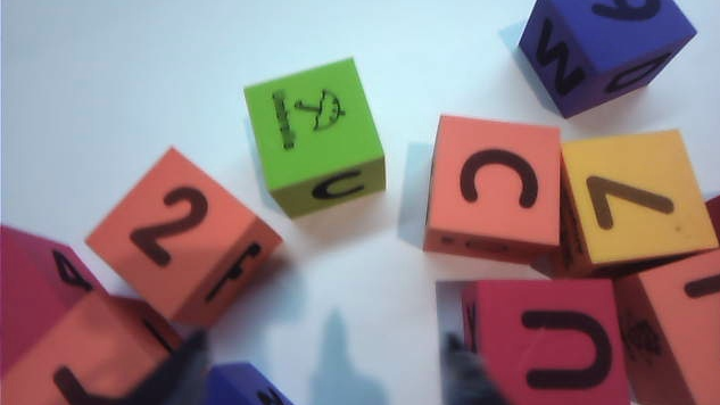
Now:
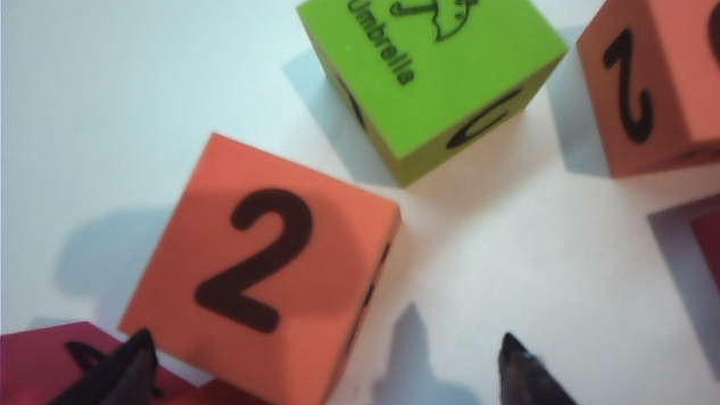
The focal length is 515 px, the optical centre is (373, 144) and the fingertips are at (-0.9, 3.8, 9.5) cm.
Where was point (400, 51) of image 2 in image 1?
[291, 129]
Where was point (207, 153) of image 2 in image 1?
[164, 158]
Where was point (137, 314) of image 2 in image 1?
[95, 237]
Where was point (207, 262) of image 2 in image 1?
[142, 219]
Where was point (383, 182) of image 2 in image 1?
[280, 211]
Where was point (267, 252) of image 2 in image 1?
[176, 222]
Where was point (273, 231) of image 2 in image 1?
[184, 211]
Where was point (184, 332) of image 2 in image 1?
[118, 254]
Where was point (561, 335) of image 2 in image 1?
[351, 339]
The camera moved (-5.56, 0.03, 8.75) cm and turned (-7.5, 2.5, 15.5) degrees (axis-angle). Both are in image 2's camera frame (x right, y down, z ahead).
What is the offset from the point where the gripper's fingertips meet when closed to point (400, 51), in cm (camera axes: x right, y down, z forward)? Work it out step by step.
In image 1: (291, 129)
Lens distortion: small
With the camera's turn undone = (291, 129) rotated by (7.5, -2.5, -15.5) degrees = (257, 87)
Shift in x = 257 - 400 = -143 px
Pixels from centre = 257 - 373 = -116 px
Depth = (focal length * move right - pixels from centre * move ahead) / shift = (515 * (-5.56) - (-116) * 8.75) / (-143) = (-2863.4 - (-1015)) / (-143) = -1848.4 / (-143) = 12.9 cm
Right of the camera = (x - centre x) * depth / focal length = (400 - 373) * 12.9 / 515 = 0.7 cm
Down from the camera = (y - centre y) * depth / focal length = (51 - 144) * 12.9 / 515 = -2.3 cm
From the fingertips = (right, down, depth) - fingertips = (0.7, -2.3, 12.9) - (-0.9, 3.8, 9.5) = (1.6, -6.1, 3.4) cm
Between the fingers? no
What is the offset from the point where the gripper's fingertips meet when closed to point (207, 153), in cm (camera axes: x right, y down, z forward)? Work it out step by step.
In image 1: (164, 158)
Lens distortion: small
With the camera's turn undone = (164, 158) rotated by (7.5, -2.5, -15.5) degrees = (141, 150)
Shift in x = 141 - 207 = -66 px
Pixels from centre = 141 - 373 = -232 px
Depth = (focal length * move right - pixels from centre * move ahead) / shift = (515 * (-5.56) - (-232) * 8.75) / (-66) = (-2863.4 - (-2030)) / (-66) = -833.4 / (-66) = 12.6 cm
Right of the camera = (x - centre x) * depth / focal length = (207 - 373) * 12.6 / 515 = -4.1 cm
Down from the camera = (y - centre y) * depth / focal length = (153 - 144) * 12.6 / 515 = 0.2 cm
From the fingertips = (right, down, depth) - fingertips = (-4.1, 0.2, 12.6) - (-0.9, 3.8, 9.5) = (-3.2, -3.6, 3.1) cm
Between the fingers? no
